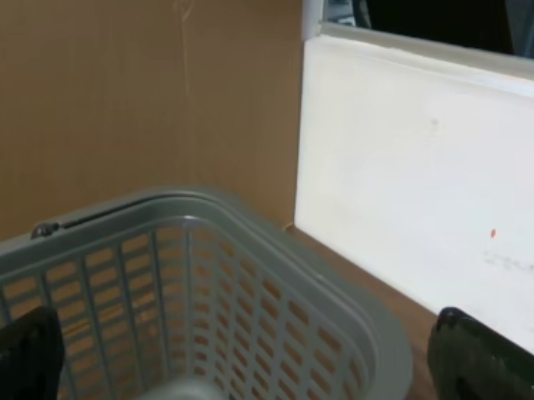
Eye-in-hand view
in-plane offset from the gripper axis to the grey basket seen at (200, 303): 4.5 cm left, 27.6 cm down.
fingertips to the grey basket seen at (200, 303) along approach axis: 31.3 cm.
